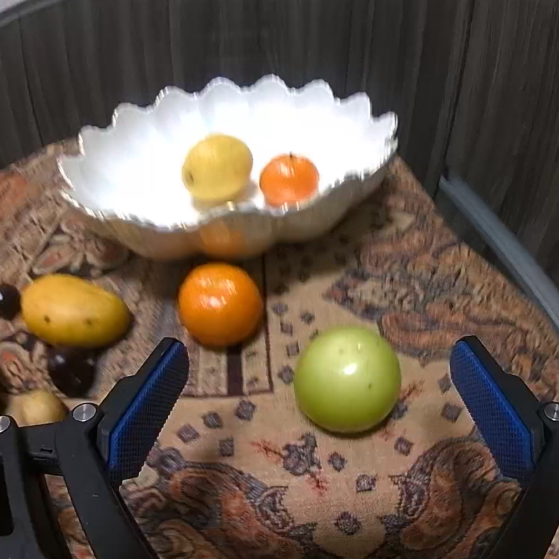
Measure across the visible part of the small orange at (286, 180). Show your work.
Physical size ≈ 4.6 cm
Edges: (261, 191), (317, 169)
Size in pixels = sqrt((317 - 261)^2 + (191 - 169)^2) = 60 px
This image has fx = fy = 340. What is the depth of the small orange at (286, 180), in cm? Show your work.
Distance = focal length * physical size / size in pixels = 340 * 4.6 / 60 = 26.1 cm
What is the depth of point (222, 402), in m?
0.151
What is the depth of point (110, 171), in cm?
27.0
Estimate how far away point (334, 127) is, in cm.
33.1
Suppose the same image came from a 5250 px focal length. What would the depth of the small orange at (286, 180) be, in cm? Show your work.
Distance = focal length * physical size / size in pixels = 5250 * 4.6 / 60 = 402.5 cm
